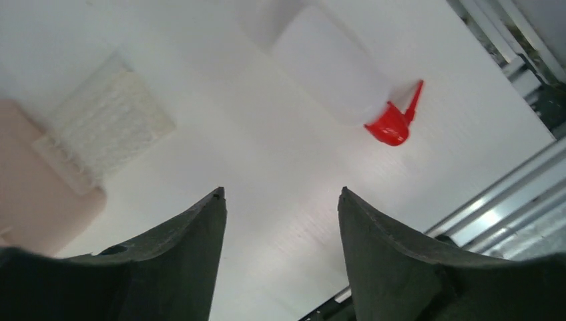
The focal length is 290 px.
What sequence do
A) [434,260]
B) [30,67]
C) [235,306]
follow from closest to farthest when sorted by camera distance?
[434,260] < [30,67] < [235,306]

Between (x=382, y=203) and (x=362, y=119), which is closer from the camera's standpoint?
(x=362, y=119)

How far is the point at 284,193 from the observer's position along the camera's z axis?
0.340 meters

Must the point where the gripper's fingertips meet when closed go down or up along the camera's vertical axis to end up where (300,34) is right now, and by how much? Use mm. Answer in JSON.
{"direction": "up", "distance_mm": 126}

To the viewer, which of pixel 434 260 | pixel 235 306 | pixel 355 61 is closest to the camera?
pixel 434 260

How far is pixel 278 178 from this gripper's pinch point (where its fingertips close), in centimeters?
18.5

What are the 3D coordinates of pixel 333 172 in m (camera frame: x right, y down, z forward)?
(0.054, 0.013, 0.327)

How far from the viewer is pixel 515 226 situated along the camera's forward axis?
1.069ft

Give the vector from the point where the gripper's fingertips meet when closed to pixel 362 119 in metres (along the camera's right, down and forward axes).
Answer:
(0.070, -0.053, 0.105)

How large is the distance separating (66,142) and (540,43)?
0.530 meters

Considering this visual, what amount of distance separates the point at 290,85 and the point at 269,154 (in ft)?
0.256

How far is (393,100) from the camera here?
0.975 feet

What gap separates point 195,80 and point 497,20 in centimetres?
30.9

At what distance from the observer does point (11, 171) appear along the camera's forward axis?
0.293 m

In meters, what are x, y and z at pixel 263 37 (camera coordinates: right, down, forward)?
(-0.022, -0.124, 0.288)

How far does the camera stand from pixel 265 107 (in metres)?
0.310

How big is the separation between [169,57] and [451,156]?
31.9 cm

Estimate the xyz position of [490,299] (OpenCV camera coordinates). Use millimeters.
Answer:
(33, 22, 45)

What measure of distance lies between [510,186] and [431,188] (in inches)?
3.25

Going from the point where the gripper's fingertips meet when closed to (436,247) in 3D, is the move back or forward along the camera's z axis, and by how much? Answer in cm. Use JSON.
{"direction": "back", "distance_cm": 7.3}

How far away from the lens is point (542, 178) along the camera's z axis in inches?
12.05

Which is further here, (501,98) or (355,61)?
(501,98)

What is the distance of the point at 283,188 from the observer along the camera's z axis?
33.8 cm

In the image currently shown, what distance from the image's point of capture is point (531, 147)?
0.982 ft

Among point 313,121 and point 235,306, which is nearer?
point 313,121

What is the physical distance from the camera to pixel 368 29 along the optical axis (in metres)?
0.278

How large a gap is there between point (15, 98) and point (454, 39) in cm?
48.1
